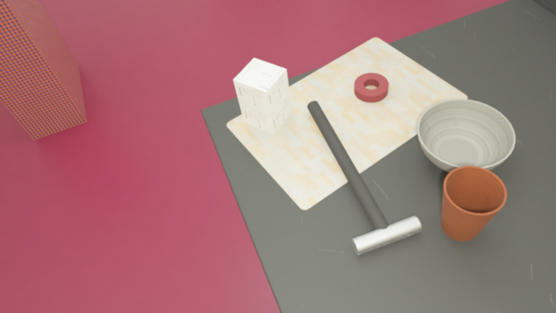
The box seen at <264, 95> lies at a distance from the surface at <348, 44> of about 168 cm.
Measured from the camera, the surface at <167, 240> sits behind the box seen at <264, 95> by 95 cm.
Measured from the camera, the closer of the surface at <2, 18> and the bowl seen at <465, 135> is the bowl seen at <465, 135>.
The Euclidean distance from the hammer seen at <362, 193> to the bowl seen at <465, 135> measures 24 cm.
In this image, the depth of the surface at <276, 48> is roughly 242 cm.
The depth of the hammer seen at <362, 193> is 75 cm.
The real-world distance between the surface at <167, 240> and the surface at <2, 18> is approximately 108 cm.
